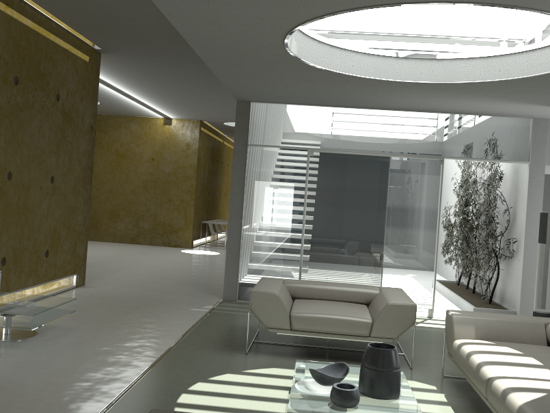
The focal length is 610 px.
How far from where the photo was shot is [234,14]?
14.2ft

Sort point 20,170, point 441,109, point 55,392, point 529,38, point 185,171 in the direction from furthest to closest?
point 185,171, point 441,109, point 20,170, point 529,38, point 55,392

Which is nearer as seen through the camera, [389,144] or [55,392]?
[55,392]

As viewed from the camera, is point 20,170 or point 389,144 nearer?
point 20,170

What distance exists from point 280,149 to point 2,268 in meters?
3.71

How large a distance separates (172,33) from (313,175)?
2.55 m

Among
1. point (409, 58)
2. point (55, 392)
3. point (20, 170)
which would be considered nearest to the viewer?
point (55, 392)

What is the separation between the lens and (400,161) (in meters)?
7.98

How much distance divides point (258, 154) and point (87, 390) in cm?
458

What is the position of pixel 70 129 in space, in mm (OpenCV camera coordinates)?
(-2623, -984, 7743)

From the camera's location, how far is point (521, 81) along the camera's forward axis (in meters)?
5.84

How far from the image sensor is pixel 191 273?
10.6 m

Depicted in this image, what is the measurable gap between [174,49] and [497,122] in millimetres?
4373

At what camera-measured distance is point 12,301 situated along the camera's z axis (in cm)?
558

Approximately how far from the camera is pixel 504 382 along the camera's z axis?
3.58 metres

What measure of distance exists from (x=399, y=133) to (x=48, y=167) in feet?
14.6

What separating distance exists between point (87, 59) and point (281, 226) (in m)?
3.45

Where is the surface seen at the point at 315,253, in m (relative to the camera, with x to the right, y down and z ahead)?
(0.55, 0.62, 8.07)

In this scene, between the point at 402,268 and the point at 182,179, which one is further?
the point at 182,179

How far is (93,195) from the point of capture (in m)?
15.7

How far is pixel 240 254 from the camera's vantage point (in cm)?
820

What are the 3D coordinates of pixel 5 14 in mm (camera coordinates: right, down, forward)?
(-2694, -1925, 6039)

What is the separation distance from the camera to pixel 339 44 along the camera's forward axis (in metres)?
5.93
